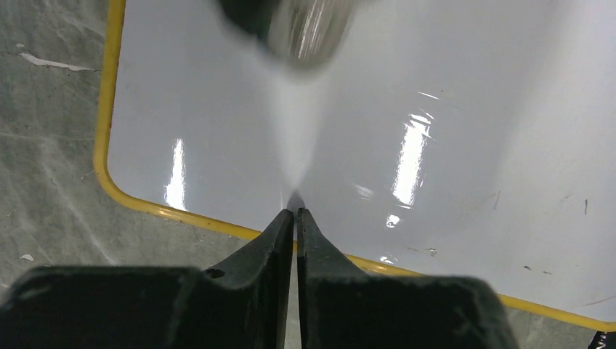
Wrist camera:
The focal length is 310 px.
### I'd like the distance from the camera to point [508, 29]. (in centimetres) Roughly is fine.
13 centimetres

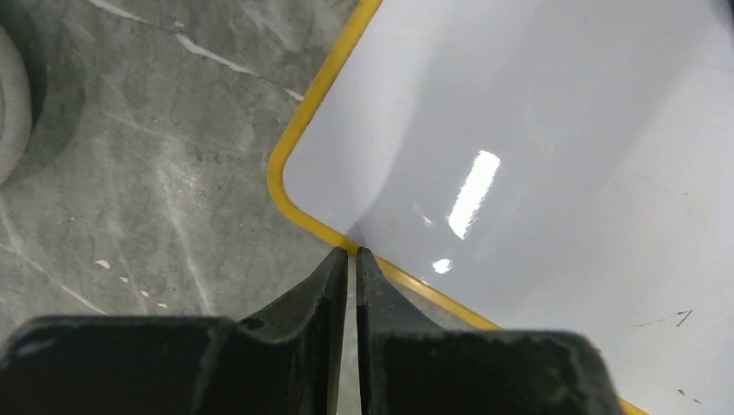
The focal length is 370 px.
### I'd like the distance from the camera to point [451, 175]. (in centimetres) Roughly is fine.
14 centimetres

